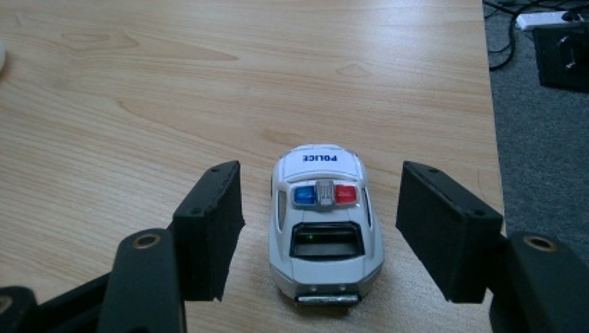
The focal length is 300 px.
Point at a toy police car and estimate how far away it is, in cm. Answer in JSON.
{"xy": [324, 236], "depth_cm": 10.0}
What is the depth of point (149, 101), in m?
0.175
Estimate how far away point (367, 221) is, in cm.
10.0
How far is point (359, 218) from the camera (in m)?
0.098
